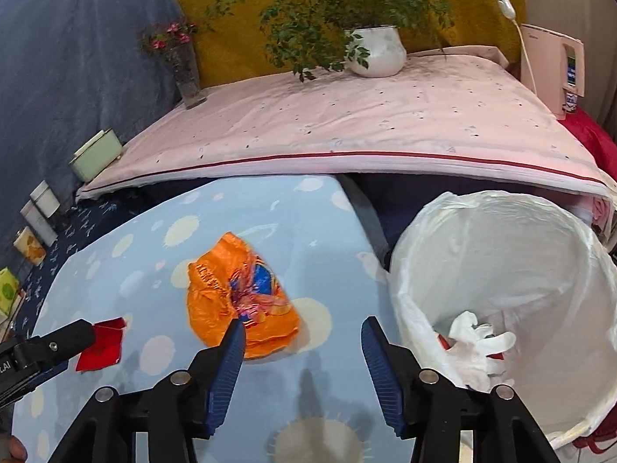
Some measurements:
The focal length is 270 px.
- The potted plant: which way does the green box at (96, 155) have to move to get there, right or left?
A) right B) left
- A)
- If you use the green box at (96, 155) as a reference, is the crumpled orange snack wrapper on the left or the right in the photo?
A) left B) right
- B)
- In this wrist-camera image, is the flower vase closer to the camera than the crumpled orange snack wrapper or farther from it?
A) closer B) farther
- B)
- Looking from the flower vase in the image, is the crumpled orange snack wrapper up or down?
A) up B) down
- B)
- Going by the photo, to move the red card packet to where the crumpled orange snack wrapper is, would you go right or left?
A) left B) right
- B)
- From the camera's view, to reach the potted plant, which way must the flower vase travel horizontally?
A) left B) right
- B)
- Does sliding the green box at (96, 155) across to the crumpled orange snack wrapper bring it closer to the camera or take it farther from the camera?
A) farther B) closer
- B)
